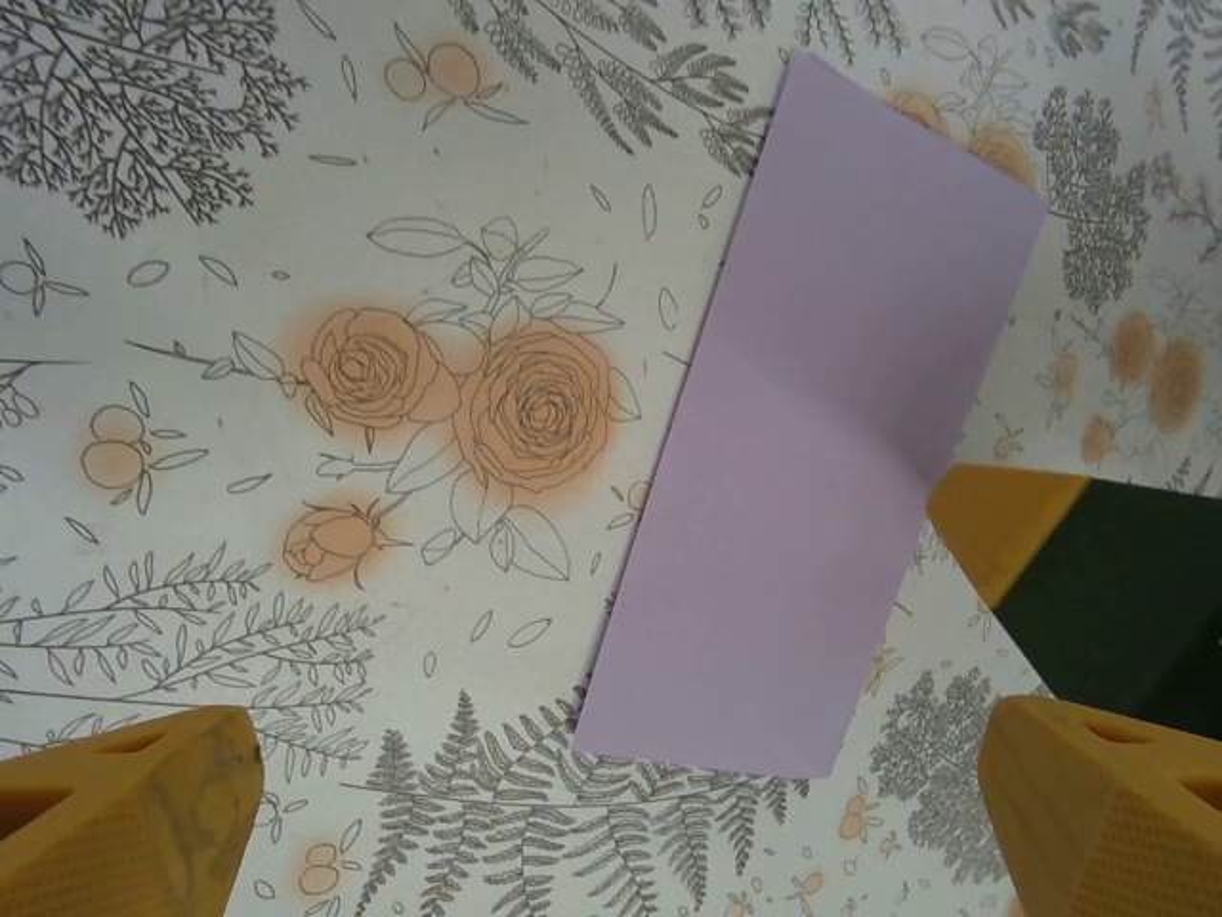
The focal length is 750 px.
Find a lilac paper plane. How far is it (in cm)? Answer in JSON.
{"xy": [881, 247], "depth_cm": 22.6}
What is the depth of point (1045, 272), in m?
0.263
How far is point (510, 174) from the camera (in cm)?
17.1
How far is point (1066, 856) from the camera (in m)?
0.078
